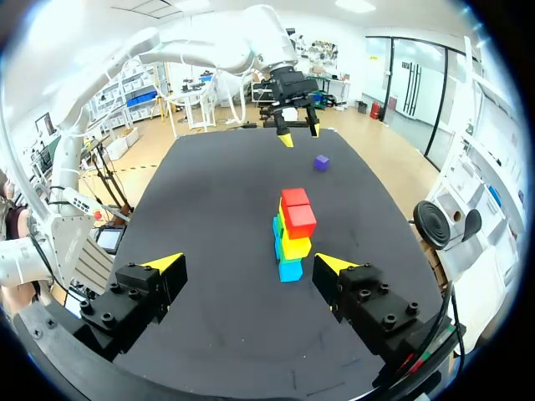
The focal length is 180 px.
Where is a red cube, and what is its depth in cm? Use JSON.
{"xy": [299, 217], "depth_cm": 20.3}
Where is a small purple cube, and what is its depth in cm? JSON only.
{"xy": [322, 162], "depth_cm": 45.8}
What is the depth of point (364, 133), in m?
2.667
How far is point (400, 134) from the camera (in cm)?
288.8
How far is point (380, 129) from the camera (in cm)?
288.9
